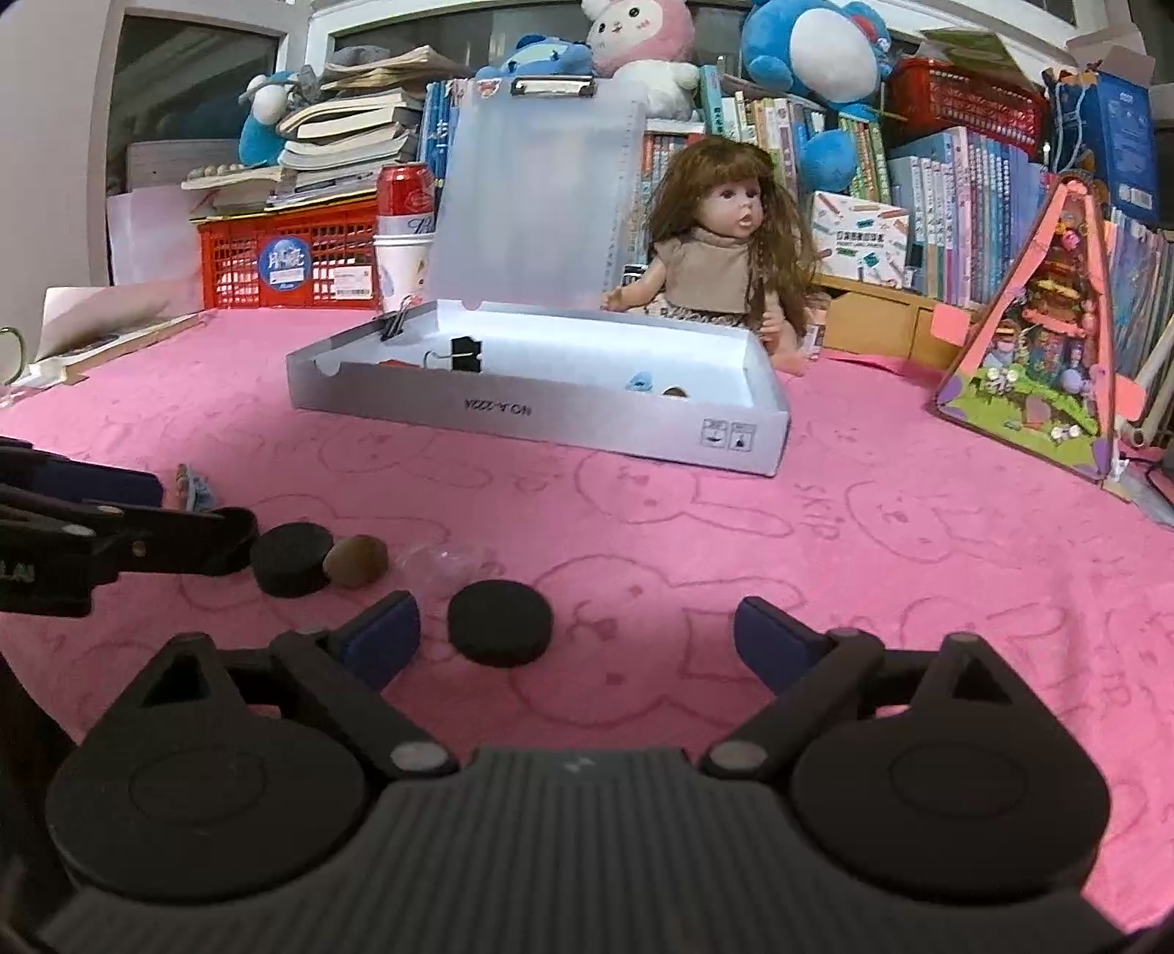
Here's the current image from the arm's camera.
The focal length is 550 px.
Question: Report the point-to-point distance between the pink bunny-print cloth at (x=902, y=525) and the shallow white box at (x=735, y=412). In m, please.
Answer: 0.103 metres.

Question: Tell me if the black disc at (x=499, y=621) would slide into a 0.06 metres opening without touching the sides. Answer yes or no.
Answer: Yes.

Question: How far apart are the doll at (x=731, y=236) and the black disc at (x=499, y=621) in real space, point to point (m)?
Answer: 0.448 metres.

